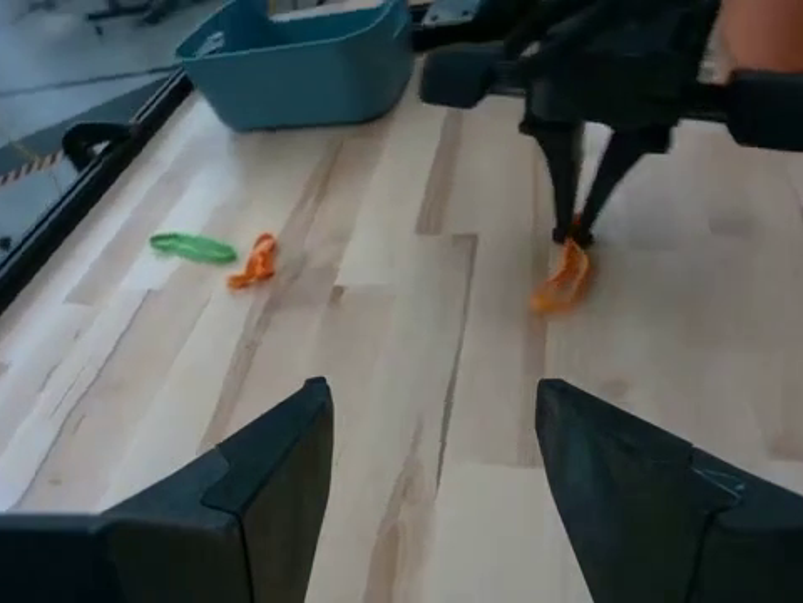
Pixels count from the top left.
(1) From the tips of the fingers, how far forward along the approach axis is the teal basket at 313,69? [cm]
Solution: Around 37.4 cm forward.
(2) Which way is the teal basket at 313,69 from the fingertips, left or right, and how far? [cm]
Solution: Just about 7.1 cm to the left.
(3) I want to point straight at the orange basket at 782,34. In my camera view, up or down?
Solution: It's up.
(4) Measured only along the gripper's pointing direction, how far away from the fingertips is the orange basket at 782,34? [cm]
Solution: Something like 29.7 cm.
(5) How far do I shift left or right to line up with the orange basket at 782,34? [cm]
Solution: For the orange basket at 782,34: 24.8 cm to the right.
